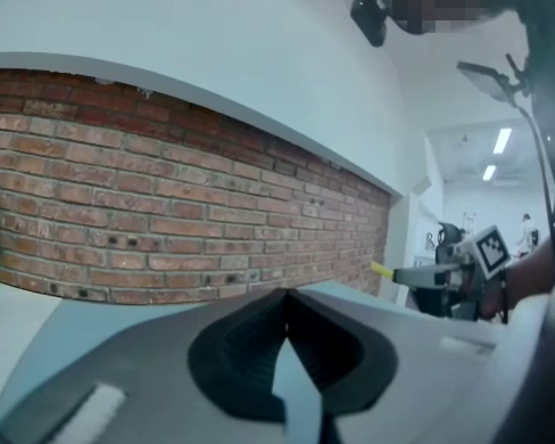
Relative to the camera, the spot at pixel <299, 272> sits at a depth of 82.5 cm.
The spot at pixel <441, 156> has a depth from the camera of 283.2 cm.
The real-world distance between the spot at pixel <441, 156> and the spot at pixel <417, 219> is approximately 299.9 cm.
